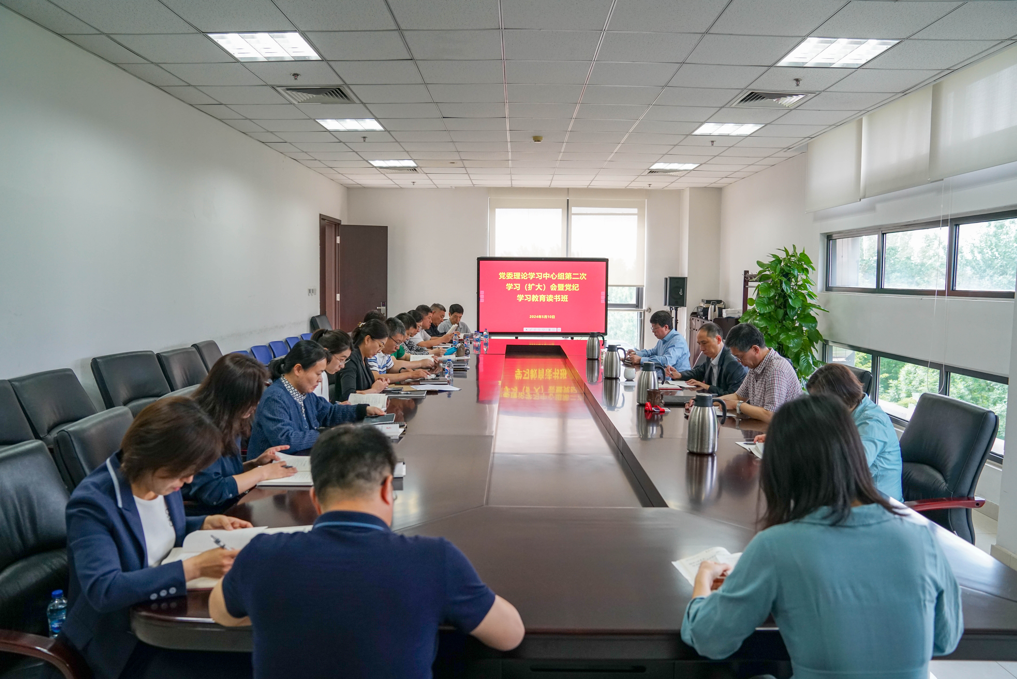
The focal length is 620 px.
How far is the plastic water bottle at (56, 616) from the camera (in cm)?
161.4
